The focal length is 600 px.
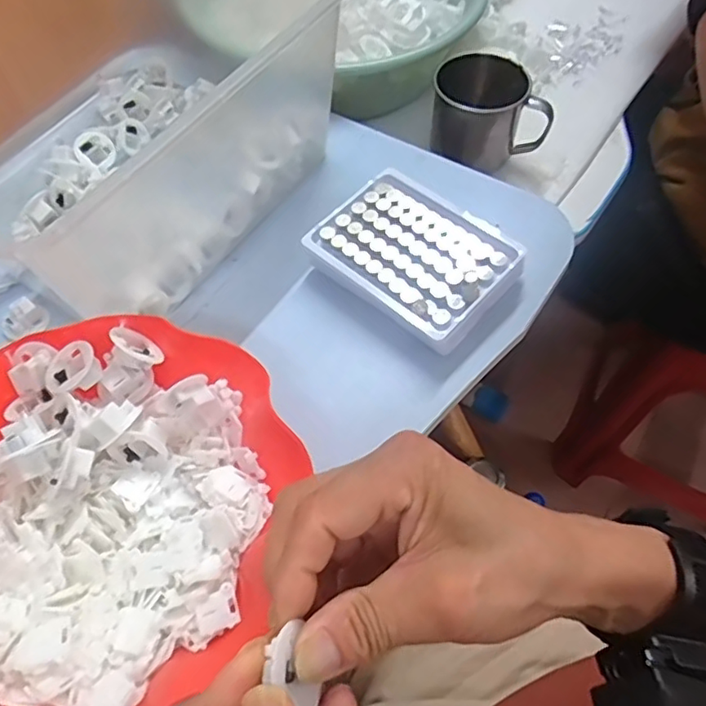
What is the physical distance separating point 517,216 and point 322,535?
0.329 meters

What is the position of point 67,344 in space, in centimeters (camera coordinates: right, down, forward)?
(-16.7, -0.5, 34.9)

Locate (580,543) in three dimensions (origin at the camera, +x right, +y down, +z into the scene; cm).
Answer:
(8.8, 7.3, 22.9)

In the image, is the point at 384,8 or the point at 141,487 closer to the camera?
the point at 141,487

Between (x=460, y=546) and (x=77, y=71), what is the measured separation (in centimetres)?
55.6

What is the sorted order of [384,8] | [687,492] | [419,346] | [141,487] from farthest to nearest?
1. [687,492]
2. [384,8]
3. [419,346]
4. [141,487]

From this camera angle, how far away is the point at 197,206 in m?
0.443

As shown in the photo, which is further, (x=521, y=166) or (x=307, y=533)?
(x=521, y=166)

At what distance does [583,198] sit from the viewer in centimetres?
59.1

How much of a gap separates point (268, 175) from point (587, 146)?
315 millimetres

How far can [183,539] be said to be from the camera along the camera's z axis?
314mm

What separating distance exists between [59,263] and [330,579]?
287 millimetres

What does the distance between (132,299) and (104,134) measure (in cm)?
18.8

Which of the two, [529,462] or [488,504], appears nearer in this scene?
[488,504]

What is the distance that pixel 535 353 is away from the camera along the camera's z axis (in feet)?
4.092

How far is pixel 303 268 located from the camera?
0.447 m

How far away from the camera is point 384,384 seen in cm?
40.0

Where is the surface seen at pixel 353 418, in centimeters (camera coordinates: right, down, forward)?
(0.1, 4.3, 39.5)

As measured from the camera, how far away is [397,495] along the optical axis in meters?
0.216

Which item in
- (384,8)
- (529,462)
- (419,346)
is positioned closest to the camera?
(419,346)

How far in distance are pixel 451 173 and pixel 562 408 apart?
2.889 feet

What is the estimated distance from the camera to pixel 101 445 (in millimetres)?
325

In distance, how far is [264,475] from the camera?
32.9 centimetres
